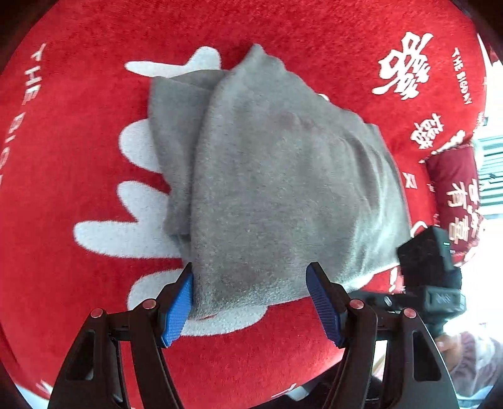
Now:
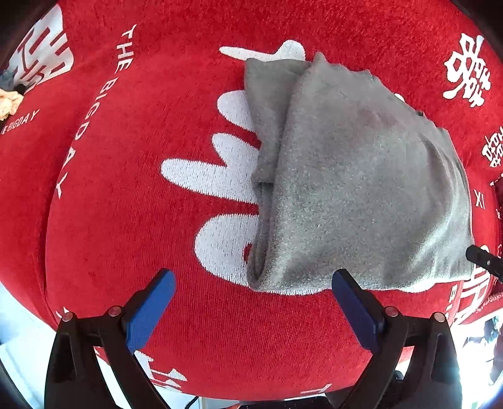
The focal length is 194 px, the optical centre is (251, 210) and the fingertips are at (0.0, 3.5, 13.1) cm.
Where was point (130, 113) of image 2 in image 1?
[36, 163]
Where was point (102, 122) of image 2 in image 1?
[13, 175]
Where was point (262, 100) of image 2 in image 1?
[167, 132]
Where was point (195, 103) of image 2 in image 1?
[98, 143]
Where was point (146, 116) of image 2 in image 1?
[52, 166]
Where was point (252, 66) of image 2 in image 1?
[158, 87]
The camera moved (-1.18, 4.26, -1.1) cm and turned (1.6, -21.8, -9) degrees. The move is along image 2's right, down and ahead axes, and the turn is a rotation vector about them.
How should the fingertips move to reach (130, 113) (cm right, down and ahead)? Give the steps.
Match in image 1: (36, 163)
Lens distortion: large, but it mostly cancels out here
With the camera's turn undone = (36, 163) rotated by (-1.6, 21.8, 9) degrees = (163, 160)
Parallax in y = 160 − 113 = 47 px
Pixels from centre = 160 − 210 = -50 px
Depth = (focal length × move down − pixels from centre × move ahead) / parallax = (194 × 4.26 − (-50) × (-1.1)) / 47 = (826.44 − 55) / 47 = 771.44 / 47 = 16.4 cm
Right of the camera ≈ -13.4 cm
Down from the camera ≈ -10.9 cm
Offset = (right, down, depth) − fingertips = (-13.4, -10.9, 16.4) − (0.0, 3.5, 13.1) = (-13.4, -14.4, 3.3) cm
Between the fingers? no
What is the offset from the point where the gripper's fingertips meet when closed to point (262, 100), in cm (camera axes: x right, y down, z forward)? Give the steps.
Match in image 1: (167, 132)
Lens distortion: too large to triangulate
Estimated depth ≈ 16.9 cm
Right of the camera ≈ 1.1 cm
Down from the camera ≈ -10.9 cm
Offset = (right, down, depth) − fingertips = (1.1, -10.9, 16.9) − (0.0, 3.5, 13.1) = (1.1, -14.4, 3.8) cm
Between the fingers? no
